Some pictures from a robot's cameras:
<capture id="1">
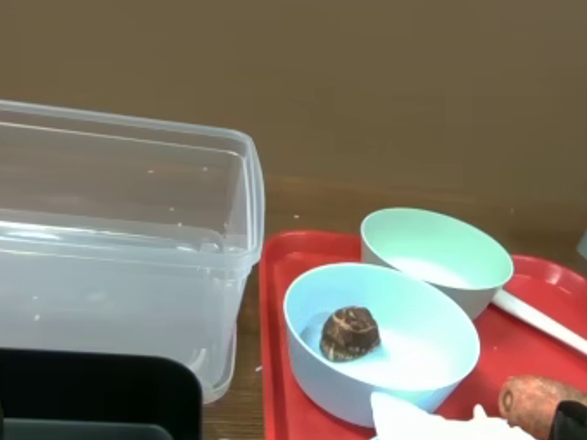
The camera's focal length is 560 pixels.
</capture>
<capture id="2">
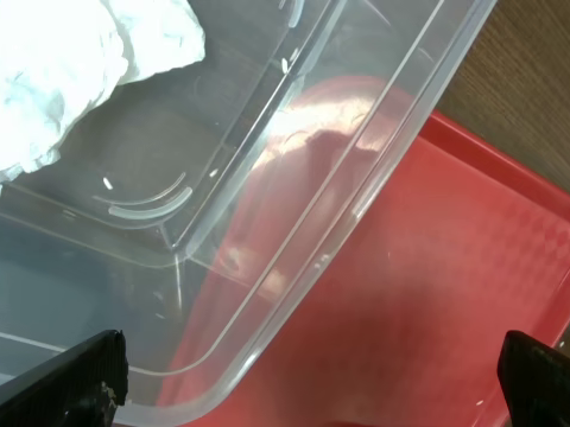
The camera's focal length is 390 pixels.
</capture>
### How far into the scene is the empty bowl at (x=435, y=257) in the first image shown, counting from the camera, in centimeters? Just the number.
47.7

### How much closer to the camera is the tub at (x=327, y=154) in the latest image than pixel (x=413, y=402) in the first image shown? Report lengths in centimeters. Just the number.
9.4

